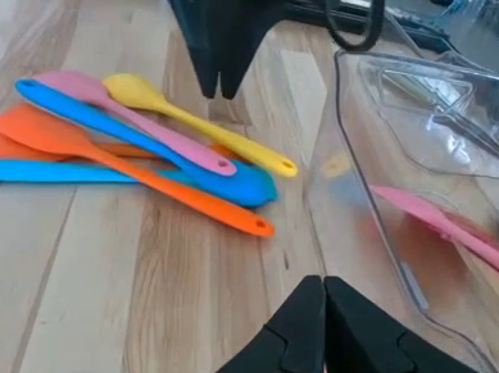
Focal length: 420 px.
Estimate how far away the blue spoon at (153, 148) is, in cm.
30.4
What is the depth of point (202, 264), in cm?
25.8
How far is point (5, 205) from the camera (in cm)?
25.2
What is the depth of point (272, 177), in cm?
32.5
